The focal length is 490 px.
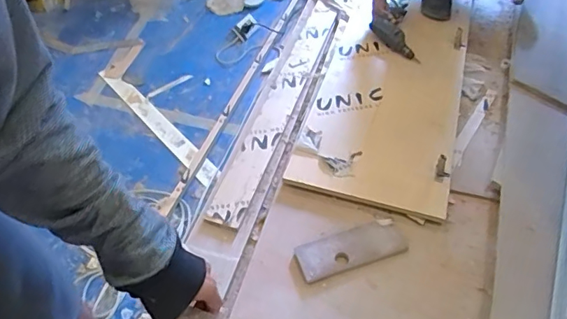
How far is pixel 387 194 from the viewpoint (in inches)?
52.57

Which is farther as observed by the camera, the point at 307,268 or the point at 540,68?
the point at 540,68

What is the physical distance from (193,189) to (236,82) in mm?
520

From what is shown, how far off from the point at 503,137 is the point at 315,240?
686 mm

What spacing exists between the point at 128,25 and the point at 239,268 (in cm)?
127.0

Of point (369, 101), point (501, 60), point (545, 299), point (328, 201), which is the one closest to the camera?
point (545, 299)

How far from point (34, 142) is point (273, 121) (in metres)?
1.16

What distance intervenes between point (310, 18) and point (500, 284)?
1.23 meters

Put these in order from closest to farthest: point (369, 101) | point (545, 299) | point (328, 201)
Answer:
point (545, 299) < point (328, 201) < point (369, 101)

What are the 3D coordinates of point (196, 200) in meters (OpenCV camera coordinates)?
(-0.252, 0.116, 1.423)

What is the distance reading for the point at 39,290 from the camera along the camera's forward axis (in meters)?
0.60

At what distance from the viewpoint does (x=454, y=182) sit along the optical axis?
1.40 metres

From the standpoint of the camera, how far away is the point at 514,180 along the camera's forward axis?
54.72 inches

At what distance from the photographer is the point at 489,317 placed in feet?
3.79

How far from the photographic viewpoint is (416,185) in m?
1.36

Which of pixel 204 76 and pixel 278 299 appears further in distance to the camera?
pixel 204 76

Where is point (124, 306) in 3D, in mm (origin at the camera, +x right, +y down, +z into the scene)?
(-396, 361, 1232)

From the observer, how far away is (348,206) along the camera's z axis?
1.36m

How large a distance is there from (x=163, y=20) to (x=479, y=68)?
4.171 ft

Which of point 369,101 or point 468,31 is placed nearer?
point 369,101

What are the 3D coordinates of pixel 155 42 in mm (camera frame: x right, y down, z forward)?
(-525, -481, 1957)

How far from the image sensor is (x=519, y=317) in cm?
113.9

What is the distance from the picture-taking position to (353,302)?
1189mm
